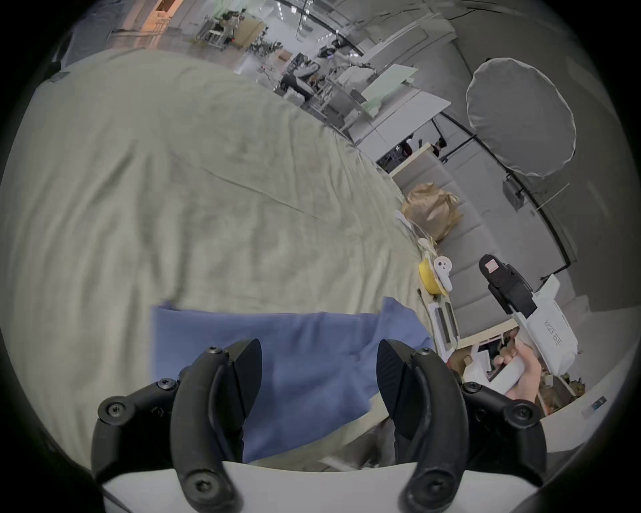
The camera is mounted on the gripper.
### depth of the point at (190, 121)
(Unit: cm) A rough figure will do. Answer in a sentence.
Its depth is about 24 cm.

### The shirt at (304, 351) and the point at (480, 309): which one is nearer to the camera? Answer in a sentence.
The shirt at (304, 351) is closer.

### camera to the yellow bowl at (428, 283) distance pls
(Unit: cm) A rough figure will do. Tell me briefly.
Somewhere near 61 cm.

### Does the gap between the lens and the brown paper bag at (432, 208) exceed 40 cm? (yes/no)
Yes.

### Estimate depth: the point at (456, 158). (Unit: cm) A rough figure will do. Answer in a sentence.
It's 571 cm away.

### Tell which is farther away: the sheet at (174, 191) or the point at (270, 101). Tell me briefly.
Farther: the point at (270, 101)

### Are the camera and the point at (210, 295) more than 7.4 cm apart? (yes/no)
Yes.

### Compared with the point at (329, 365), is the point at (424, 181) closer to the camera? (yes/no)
No.

